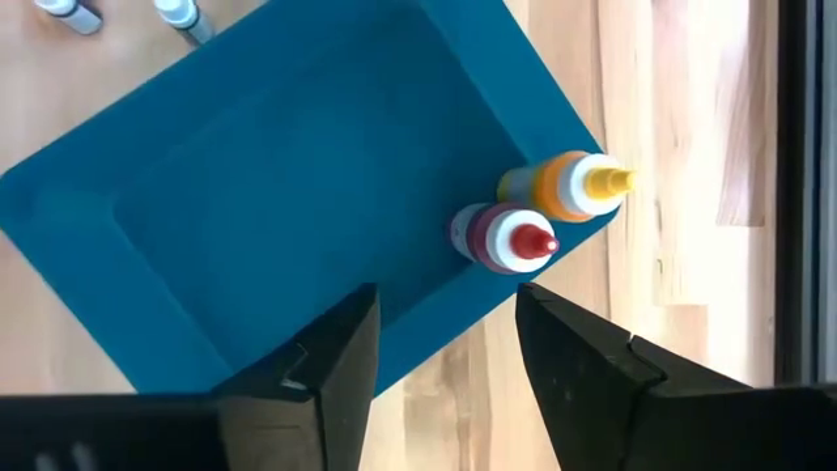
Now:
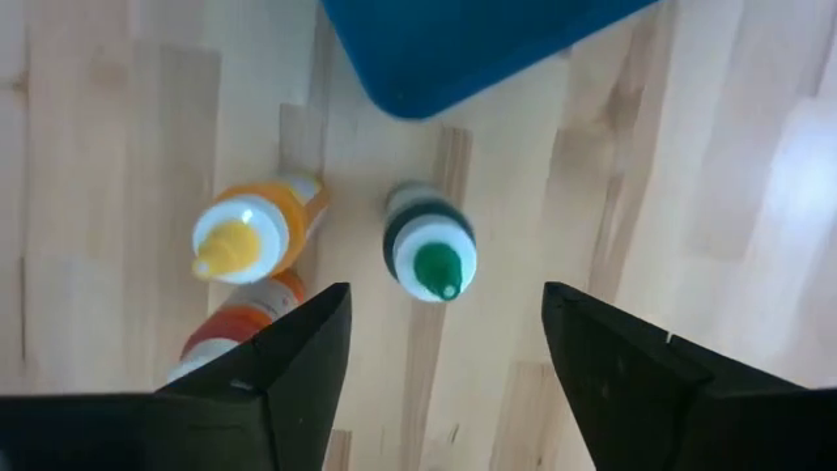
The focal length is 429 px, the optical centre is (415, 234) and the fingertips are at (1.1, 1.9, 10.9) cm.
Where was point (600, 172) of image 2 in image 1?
[448, 423]
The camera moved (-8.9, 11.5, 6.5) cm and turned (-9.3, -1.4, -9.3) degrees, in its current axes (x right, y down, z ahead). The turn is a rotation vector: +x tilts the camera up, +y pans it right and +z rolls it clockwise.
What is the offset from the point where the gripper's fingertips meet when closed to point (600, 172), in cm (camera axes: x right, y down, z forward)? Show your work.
Match in image 1: (448, 423)
Lens distortion: small
With the camera's turn undone = (448, 423) rotated by (9.3, 1.4, 9.3) degrees = (433, 349)
Shift in y = 349 − 172 = 177 px
Pixels from centre = 349 − 234 = 115 px
Depth = (focal length × move down − pixels from centre × move ahead) ÷ shift = (429 × 11.5 − 115 × 6.5) ÷ 177 = (4933.5 − 747.5) ÷ 177 = 4186 ÷ 177 = 23.6 cm
Right of the camera = (x − centre x) × depth ÷ focal length = (600 − 415) × 23.6 ÷ 429 = 10.2 cm
Down from the camera = (y − centre y) × depth ÷ focal length = (172 − 234) × 23.6 ÷ 429 = -3.4 cm
Offset = (right, down, depth) − fingertips = (10.2, -3.4, 23.6) − (1.1, 1.9, 10.9) = (9.1, -5.3, 12.7) cm
Between the fingers? no
